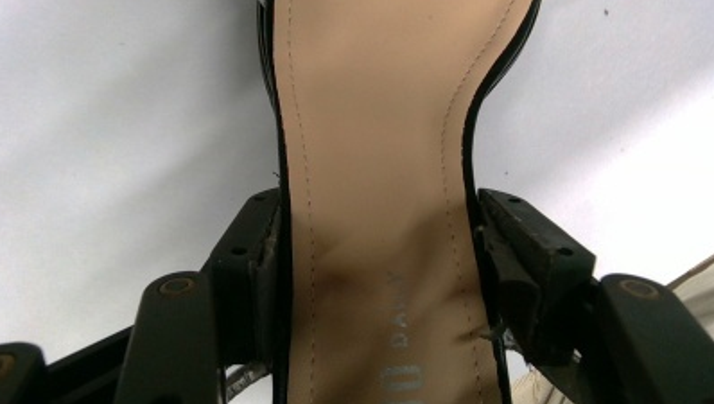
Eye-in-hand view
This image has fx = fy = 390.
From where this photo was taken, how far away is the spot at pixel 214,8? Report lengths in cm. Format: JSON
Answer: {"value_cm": 13.4}
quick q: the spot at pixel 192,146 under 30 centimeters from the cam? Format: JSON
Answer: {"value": true}
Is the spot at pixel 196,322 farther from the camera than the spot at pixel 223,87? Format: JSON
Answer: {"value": false}
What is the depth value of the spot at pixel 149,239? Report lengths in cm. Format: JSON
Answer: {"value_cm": 15.1}
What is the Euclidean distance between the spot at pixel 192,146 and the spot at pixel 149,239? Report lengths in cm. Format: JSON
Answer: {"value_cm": 4.1}
